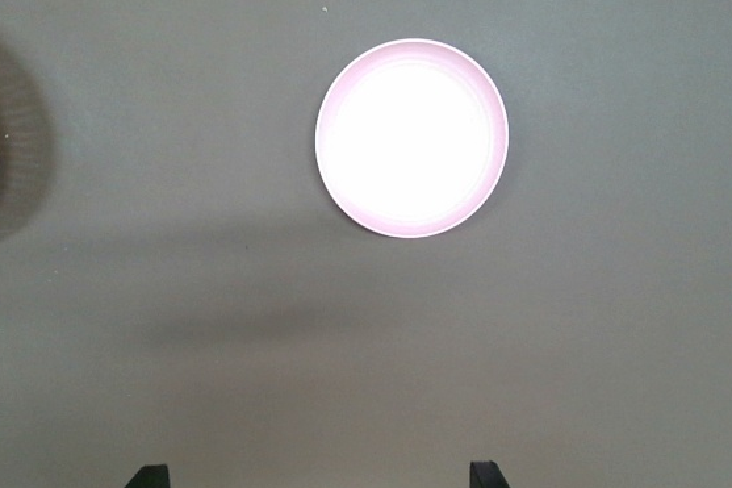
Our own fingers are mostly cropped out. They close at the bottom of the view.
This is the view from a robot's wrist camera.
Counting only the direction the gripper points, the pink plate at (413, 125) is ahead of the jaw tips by 39 centimetres.
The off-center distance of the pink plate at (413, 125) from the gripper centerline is 8 centimetres to the right.
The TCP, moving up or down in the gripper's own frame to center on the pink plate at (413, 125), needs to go 18 centimetres up.
